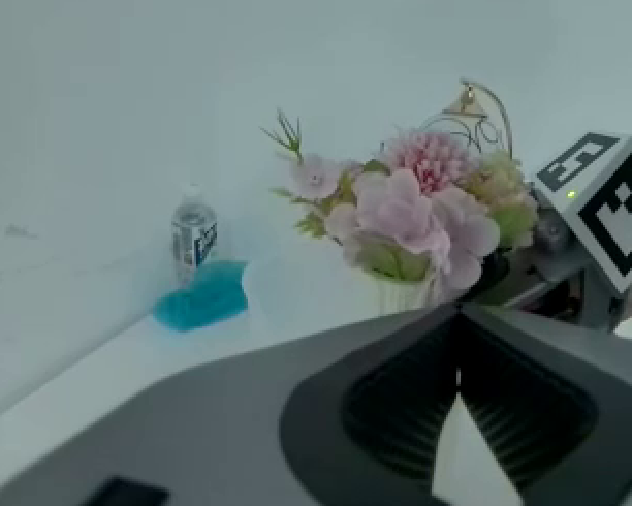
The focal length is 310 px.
Q: How far is the surface at (x=525, y=67) from the surface at (x=521, y=215)?
A: Roughly 43.1cm in a straight line.
Q: Quick one: the surface at (x=352, y=304) or the surface at (x=317, y=385), which is farther out from the camera?
A: The surface at (x=352, y=304), by depth.
Q: Am I right that the surface at (x=521, y=215) is closer to the camera than the surface at (x=548, y=104), or not?
A: yes
Q: Does the surface at (x=525, y=67) appear closer to the camera than the surface at (x=184, y=267) in this picture?
A: yes
Q: How far away does the surface at (x=236, y=172) sit from the point where this was shot?
A: Around 63.6cm.
Q: Estimate the true distance between the surface at (x=352, y=304) and the surface at (x=548, y=104).
A: ~50.4cm
